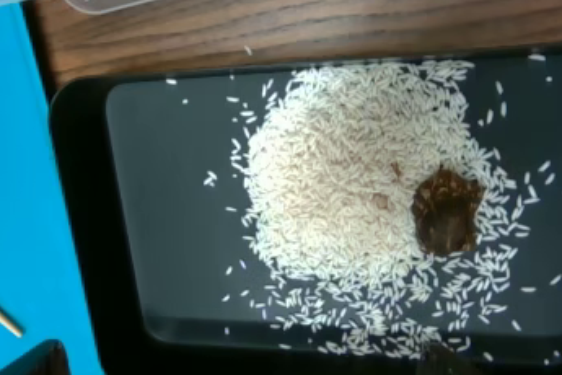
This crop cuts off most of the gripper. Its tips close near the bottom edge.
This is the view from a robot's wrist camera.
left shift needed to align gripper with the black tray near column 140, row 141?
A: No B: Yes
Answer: B
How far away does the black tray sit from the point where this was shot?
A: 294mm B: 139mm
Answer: A
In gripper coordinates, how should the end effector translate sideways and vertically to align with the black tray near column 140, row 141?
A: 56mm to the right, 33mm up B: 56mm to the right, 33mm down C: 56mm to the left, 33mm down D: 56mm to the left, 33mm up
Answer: C
